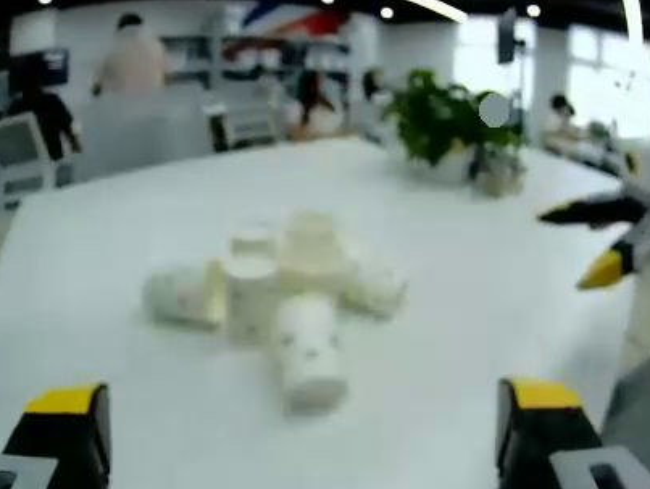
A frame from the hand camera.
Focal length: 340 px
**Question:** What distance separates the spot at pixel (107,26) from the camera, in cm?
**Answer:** 336.4

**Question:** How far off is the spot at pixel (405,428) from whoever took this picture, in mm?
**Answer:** 261

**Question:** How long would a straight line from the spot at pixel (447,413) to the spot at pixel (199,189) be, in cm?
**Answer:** 72.7

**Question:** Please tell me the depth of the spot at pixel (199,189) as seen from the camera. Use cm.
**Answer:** 79.3

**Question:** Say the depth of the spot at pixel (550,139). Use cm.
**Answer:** 299.1

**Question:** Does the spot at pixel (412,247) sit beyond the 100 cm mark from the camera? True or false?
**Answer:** False

